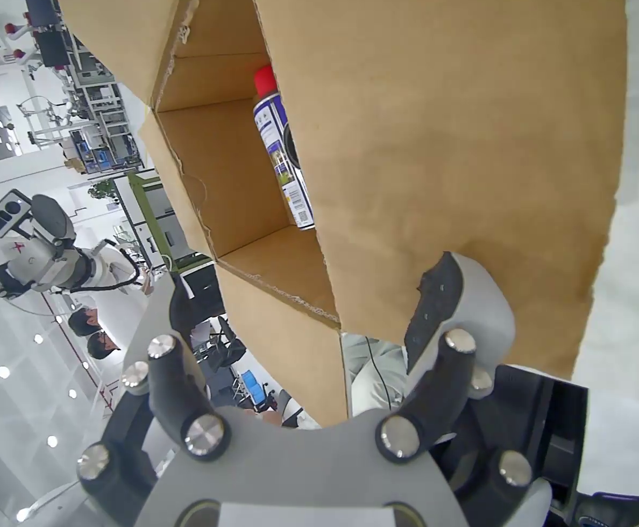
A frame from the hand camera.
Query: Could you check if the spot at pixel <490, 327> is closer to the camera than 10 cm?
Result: yes
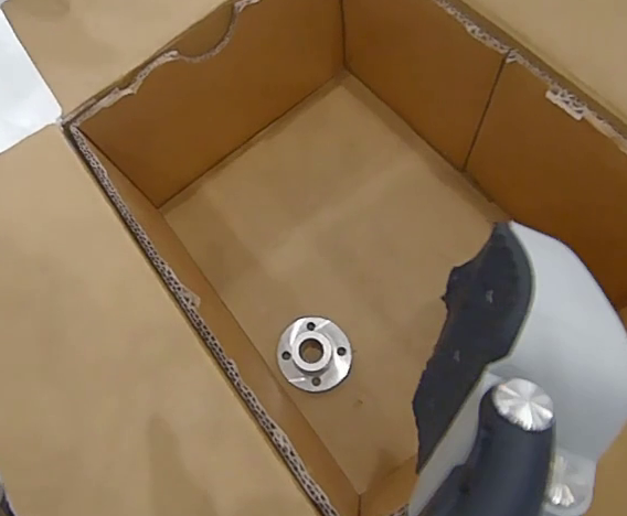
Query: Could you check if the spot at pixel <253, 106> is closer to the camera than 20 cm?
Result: no
